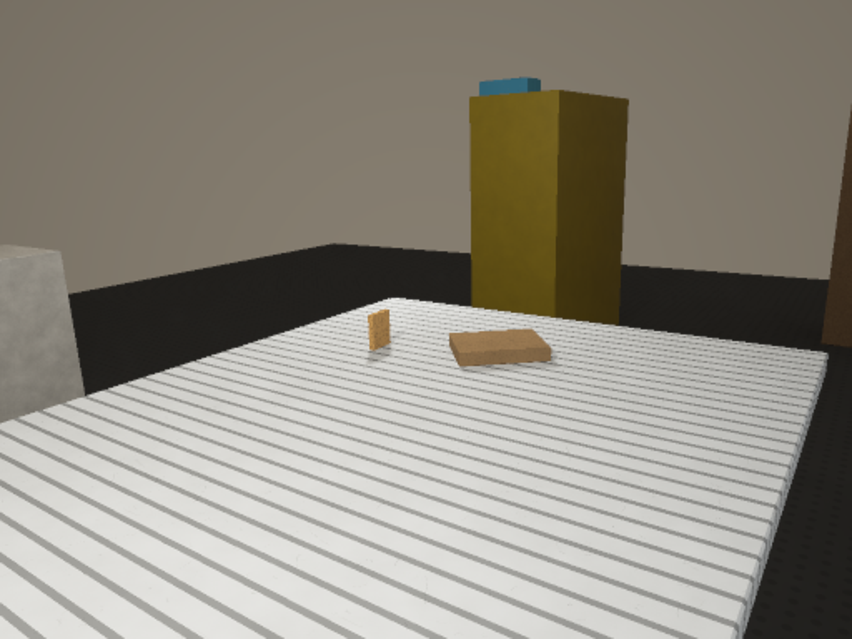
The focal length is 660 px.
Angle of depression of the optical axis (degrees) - 15°
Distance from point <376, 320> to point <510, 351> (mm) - 201 mm
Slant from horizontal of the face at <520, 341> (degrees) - 1°
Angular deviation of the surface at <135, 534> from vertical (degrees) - 90°
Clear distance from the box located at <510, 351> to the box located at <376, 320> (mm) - 90 mm
